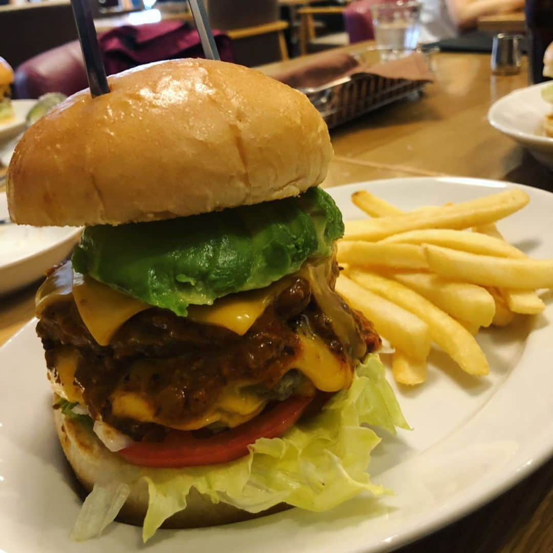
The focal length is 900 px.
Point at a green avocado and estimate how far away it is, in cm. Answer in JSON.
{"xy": [209, 249], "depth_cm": 29.2}
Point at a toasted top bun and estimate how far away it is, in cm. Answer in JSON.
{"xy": [168, 147], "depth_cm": 28.3}
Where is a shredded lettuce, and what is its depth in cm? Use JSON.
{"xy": [276, 462], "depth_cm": 30.4}
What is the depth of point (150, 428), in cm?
30.7
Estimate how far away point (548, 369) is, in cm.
32.6
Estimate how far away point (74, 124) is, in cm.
29.1
